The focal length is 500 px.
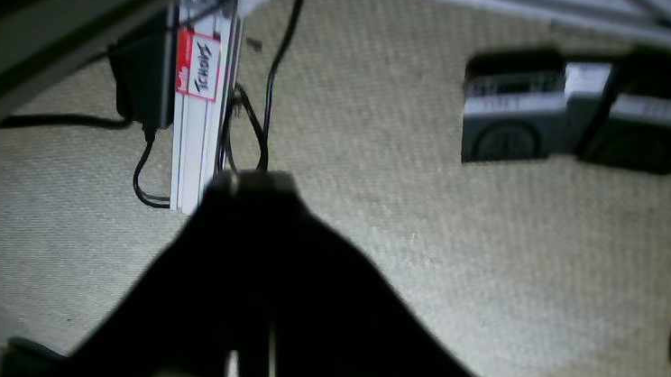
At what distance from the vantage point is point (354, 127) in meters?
0.642

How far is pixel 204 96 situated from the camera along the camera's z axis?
1.931ft

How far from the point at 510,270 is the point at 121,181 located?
1.971 feet

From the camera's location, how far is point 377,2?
0.561 meters

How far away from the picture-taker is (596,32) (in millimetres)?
554

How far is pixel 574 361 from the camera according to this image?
806mm

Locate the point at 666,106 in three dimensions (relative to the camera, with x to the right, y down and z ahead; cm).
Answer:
(33.6, -8.1, 57.1)

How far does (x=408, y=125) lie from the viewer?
63.4 centimetres

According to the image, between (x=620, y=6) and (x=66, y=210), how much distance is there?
2.667ft

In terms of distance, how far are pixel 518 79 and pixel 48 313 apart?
3.266 ft

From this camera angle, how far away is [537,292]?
2.452 feet

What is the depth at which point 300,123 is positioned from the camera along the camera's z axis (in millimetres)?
645

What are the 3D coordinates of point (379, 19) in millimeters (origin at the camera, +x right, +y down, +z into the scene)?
(44, -182, 570)

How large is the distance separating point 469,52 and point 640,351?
1.738 feet

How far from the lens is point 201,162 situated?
2.123ft

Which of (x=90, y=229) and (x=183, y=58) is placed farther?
(x=90, y=229)

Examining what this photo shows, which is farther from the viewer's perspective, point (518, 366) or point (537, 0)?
point (518, 366)

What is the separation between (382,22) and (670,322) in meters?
0.578

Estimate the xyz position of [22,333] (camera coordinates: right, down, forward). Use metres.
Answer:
(-0.731, 0.336, 1.041)

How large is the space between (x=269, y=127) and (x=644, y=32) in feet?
1.317
